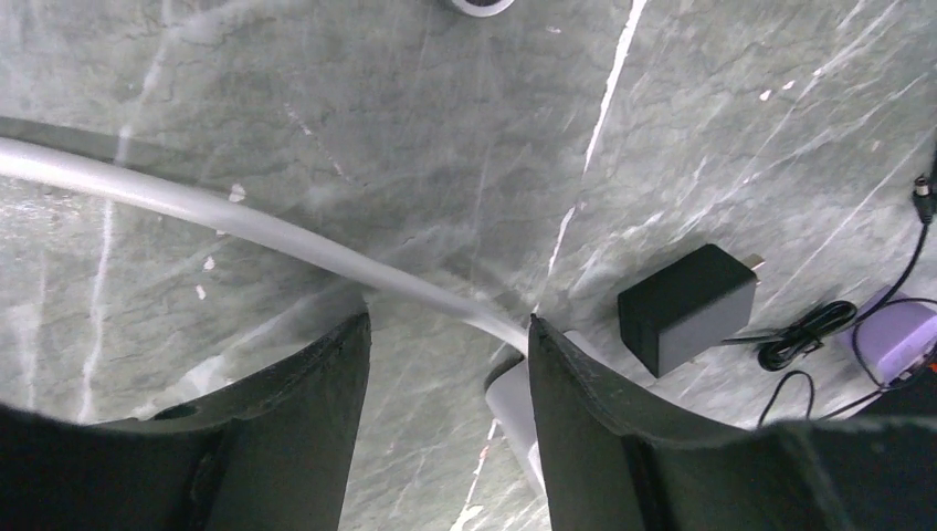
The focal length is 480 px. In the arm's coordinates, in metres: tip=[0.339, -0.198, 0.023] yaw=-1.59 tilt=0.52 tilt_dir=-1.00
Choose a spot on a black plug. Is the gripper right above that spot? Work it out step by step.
Black plug: pixel (685, 309)
Where the gripper would land: (435, 306)
Gap right in the picture ≈ 0.094 m
Gap up in the picture ≈ -0.017 m
Picture right, in the arm's axes = (cos(yaw), sin(yaw)) = (cos(-1.59), sin(-1.59)) = (-0.019, -1.000)
Picture up, in the arm's axes = (-sin(yaw), cos(yaw)) = (1.000, -0.019)
Move = gap right × picture right + gap up × picture up = 0.094 × (-0.019, -1.000) + (-0.017) × (1.000, -0.019) = (-0.019, -0.094) m
New position = tip + move = (0.339, -0.198) + (-0.019, -0.094) = (0.320, -0.292) m
Length of the move = √((-0.019)² + (-0.094)²) = 0.096 m
Lined up (within 0.02 m)? 0.096 ≥ 0.02, so no
